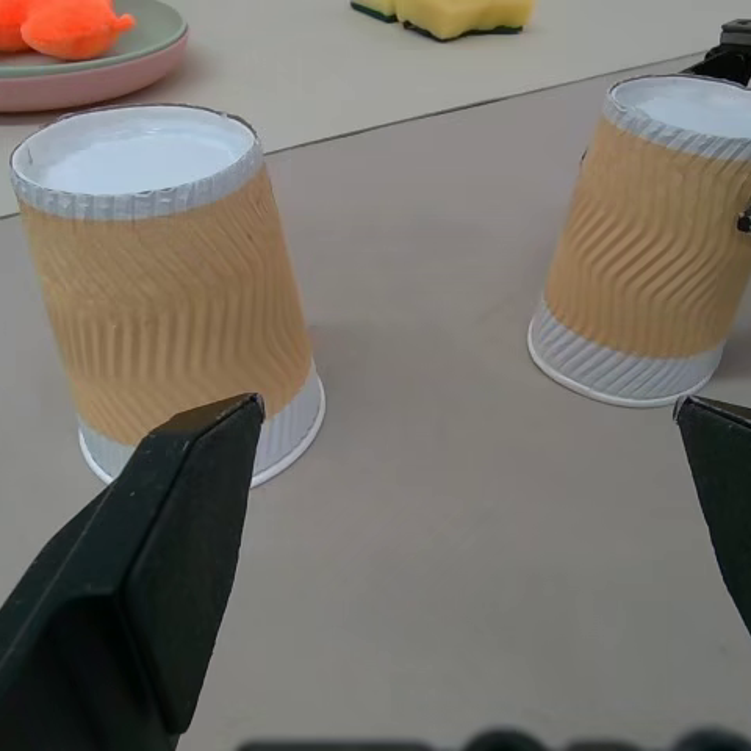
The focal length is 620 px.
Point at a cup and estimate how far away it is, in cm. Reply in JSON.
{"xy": [150, 207], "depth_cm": 15.3}
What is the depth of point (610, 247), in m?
0.212
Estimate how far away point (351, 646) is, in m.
0.164
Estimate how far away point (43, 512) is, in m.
0.188
